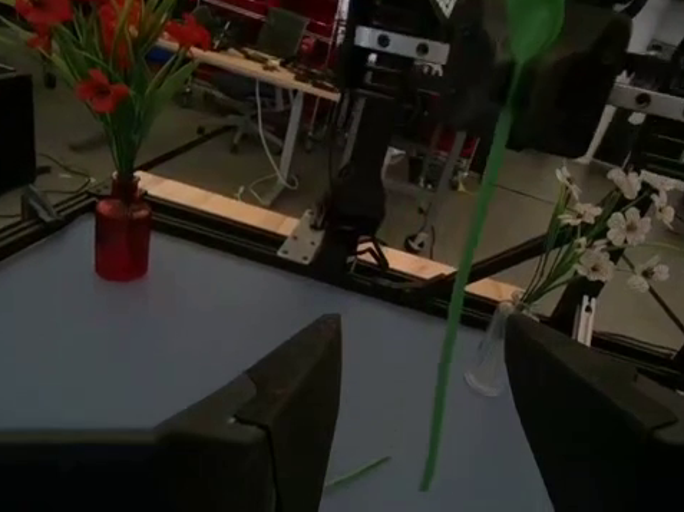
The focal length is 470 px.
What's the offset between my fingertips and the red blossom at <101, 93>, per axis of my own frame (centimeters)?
Move the gripper 23.6cm left, 5.3cm up and 28.9cm forward.
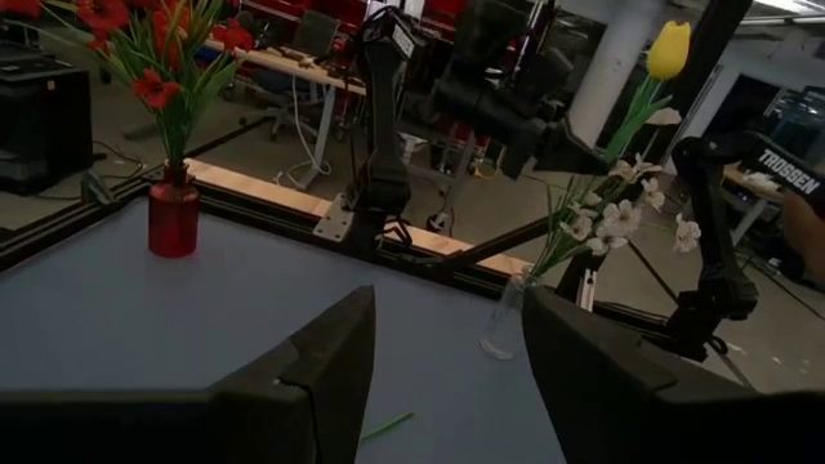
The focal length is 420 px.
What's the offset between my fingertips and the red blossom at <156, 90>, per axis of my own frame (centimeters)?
Move the gripper 24.4cm left, 5.1cm up and 29.7cm forward.
